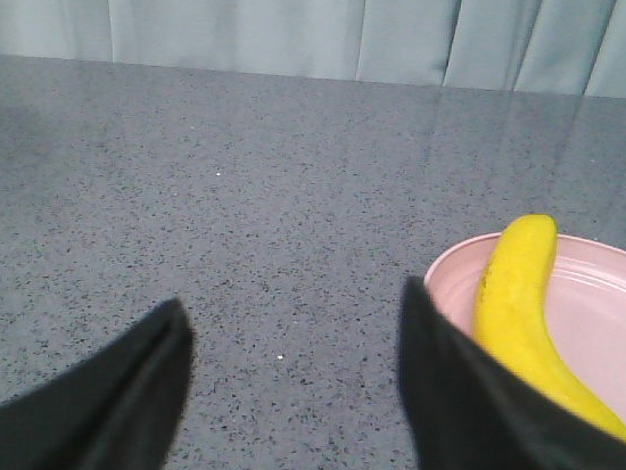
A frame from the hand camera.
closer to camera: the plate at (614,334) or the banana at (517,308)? banana
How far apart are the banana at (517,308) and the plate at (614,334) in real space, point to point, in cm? 10
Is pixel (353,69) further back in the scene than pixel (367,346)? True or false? True.
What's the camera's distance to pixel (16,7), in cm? 68
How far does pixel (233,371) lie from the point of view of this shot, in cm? 33
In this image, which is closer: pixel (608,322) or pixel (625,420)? pixel (625,420)
